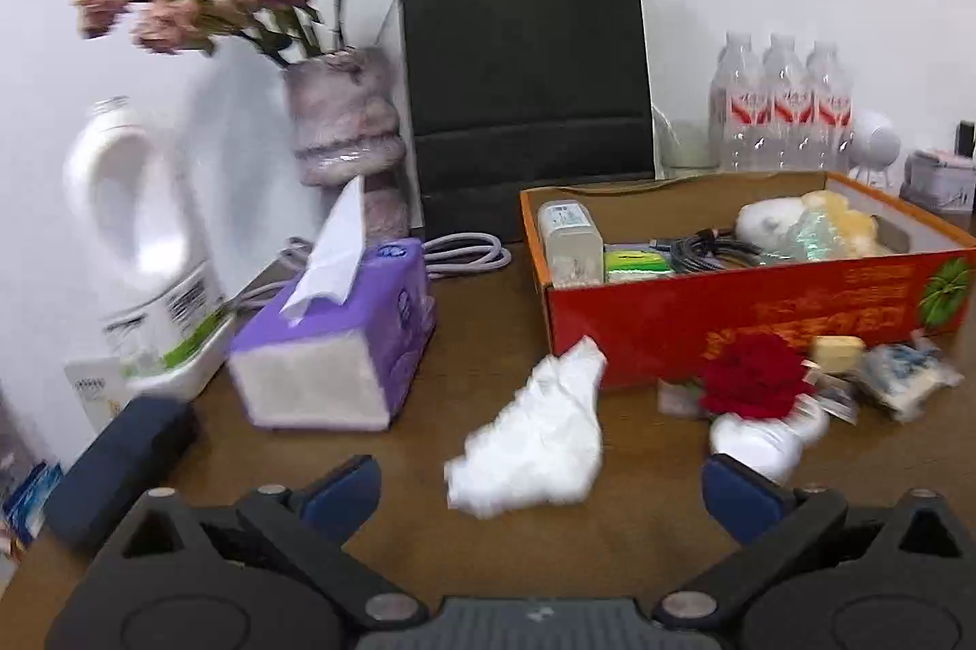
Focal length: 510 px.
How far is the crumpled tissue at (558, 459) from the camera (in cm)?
24.2
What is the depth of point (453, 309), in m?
0.405
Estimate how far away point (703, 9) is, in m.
0.516
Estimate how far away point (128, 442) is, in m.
0.235
